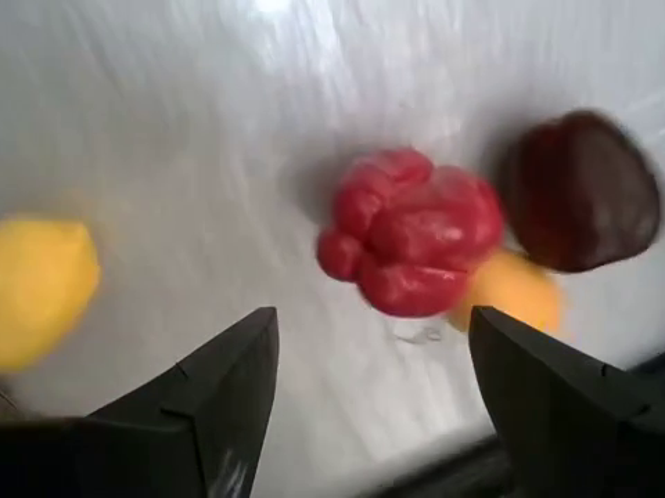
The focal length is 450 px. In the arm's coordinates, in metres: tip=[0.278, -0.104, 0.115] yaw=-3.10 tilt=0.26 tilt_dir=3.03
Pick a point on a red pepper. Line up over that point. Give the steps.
Red pepper: pixel (410, 227)
Where the gripper would land: (283, 191)
Offset right in the image ~ 0.039 m
Offset up in the image ~ 0.000 m
Image right, in the arm's axes = (cos(yaw), sin(yaw)) = (cos(-3.10), sin(-3.10)) = (-0.999, -0.042)
Image up, in the arm's axes = (-sin(yaw), cos(yaw)) = (0.042, -0.999)
Move = offset right * image right + offset up * image up = 0.039 * (-0.999, -0.042) + 0.000 * (0.042, -0.999) = (-0.039, -0.002) m
New position = tip + move = (0.278, -0.104) + (-0.039, -0.002) = (0.239, -0.106) m
Distance to move = sqrt((-0.039)**2 + (-0.002)**2) = 0.039 m
Lined up before the move (within 0.02 m)? 0.039 >= 0.02, so no
